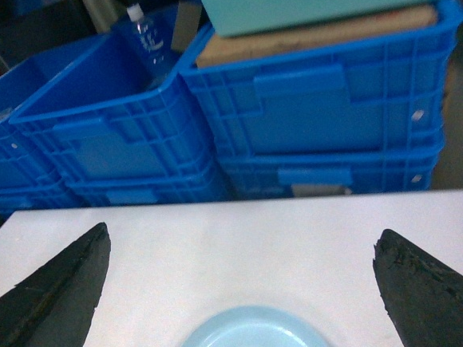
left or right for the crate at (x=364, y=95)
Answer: Right
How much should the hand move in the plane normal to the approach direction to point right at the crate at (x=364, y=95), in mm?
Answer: Right by 165 mm, then down by 48 mm
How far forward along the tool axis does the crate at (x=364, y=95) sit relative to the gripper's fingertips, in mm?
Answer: 290 mm
